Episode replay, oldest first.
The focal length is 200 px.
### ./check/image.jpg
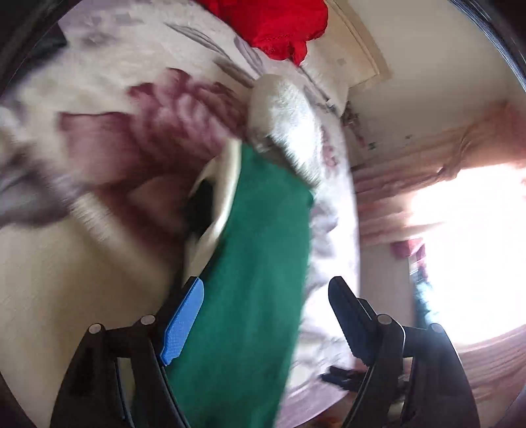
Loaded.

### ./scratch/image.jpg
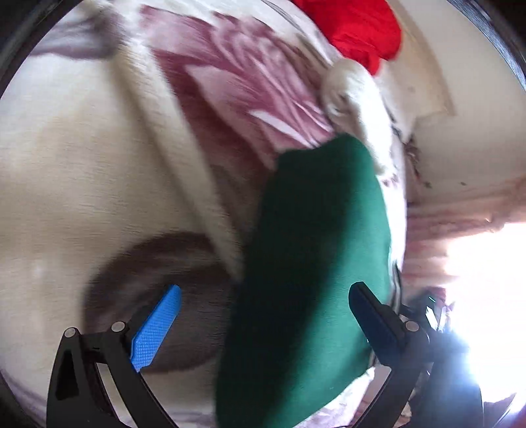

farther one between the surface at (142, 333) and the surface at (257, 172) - the surface at (257, 172)
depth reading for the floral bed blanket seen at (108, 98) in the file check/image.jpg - 19.0 cm
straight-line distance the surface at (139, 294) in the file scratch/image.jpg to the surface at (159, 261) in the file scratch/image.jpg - 2.7 cm
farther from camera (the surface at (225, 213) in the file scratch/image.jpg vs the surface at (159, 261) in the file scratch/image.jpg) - the surface at (225, 213) in the file scratch/image.jpg
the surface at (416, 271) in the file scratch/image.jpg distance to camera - 109.0 cm
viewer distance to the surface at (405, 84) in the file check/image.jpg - 106.9 cm
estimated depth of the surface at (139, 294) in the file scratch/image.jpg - 11.0 cm
